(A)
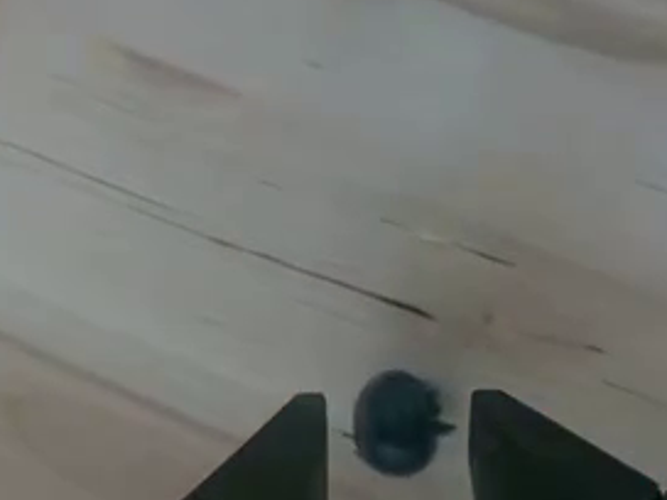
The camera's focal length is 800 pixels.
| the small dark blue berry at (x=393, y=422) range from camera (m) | 0.120 |
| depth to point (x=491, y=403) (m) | 0.101 |
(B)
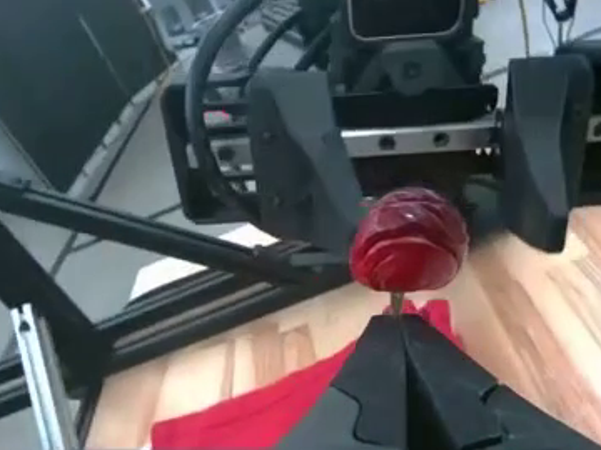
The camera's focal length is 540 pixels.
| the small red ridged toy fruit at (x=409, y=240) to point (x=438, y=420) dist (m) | 0.038 |
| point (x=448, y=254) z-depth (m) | 0.101 |
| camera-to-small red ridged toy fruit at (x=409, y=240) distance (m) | 0.099 |
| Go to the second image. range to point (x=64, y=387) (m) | 0.496 |
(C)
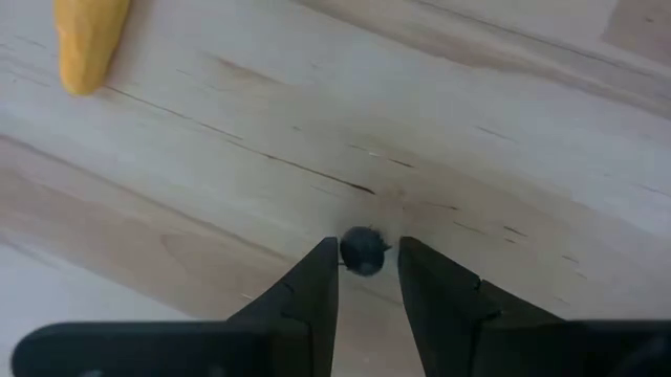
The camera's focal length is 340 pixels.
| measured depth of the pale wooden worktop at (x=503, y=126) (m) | 0.099 |
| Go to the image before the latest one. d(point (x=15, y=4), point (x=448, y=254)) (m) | 4.124 |
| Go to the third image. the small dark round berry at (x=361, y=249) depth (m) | 0.102 |
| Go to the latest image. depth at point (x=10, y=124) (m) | 0.116 |
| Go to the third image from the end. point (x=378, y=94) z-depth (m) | 0.123 |
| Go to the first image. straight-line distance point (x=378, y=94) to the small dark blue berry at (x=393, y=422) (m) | 0.050 |
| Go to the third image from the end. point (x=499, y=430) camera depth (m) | 0.091 |
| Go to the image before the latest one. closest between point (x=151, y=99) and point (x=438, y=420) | point (x=438, y=420) |
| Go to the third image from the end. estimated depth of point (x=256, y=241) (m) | 0.127 |
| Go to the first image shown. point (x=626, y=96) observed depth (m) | 0.117 |
